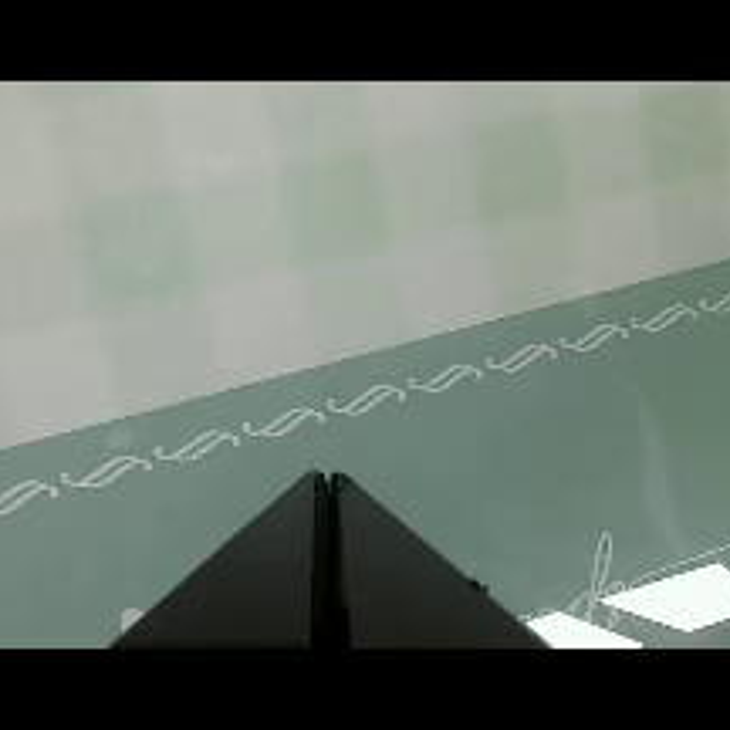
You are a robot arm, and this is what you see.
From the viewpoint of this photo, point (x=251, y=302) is 12.2 inches away.
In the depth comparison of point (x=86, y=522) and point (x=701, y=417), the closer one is point (x=86, y=522).
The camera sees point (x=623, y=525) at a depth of 14.4 inches.
